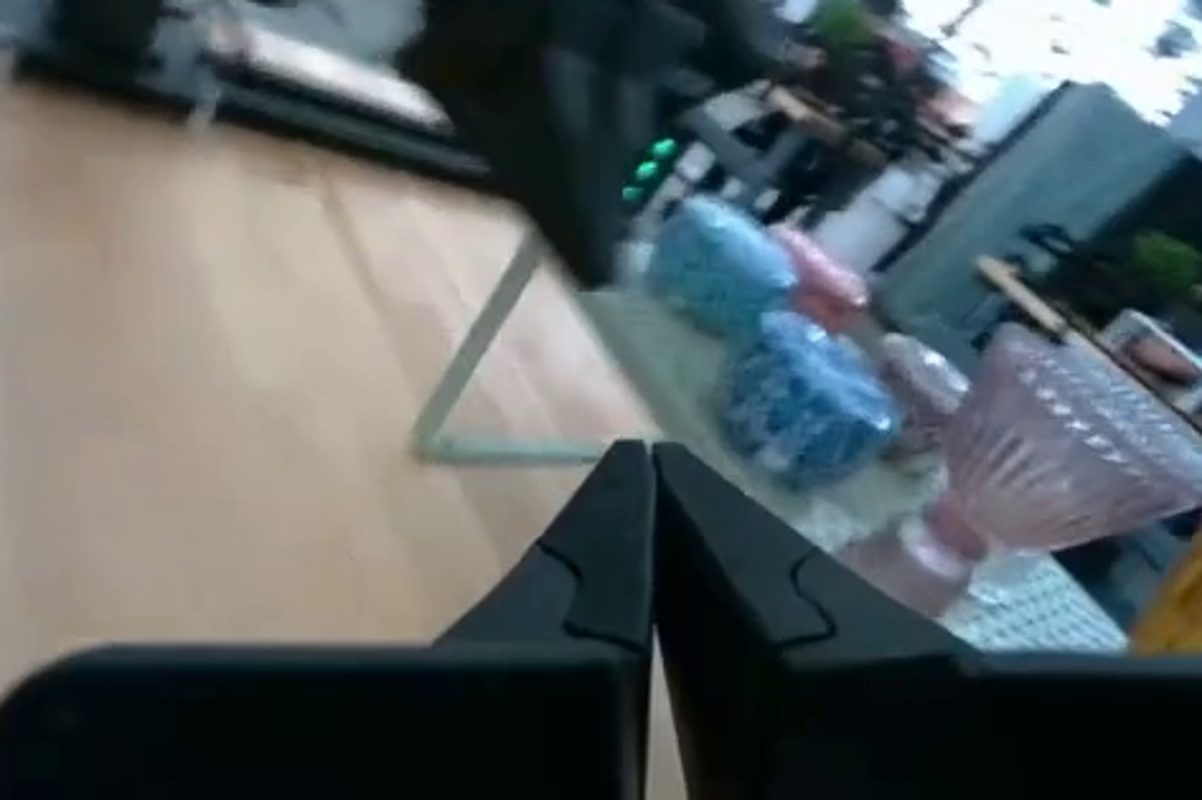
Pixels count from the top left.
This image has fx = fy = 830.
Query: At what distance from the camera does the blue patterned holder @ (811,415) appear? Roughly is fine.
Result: 29 cm.
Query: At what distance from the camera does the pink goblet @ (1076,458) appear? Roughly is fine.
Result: 22 cm.
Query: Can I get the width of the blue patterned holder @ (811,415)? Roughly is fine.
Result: 6 cm.
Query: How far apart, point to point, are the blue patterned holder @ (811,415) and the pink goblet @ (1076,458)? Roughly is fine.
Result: 9 cm.
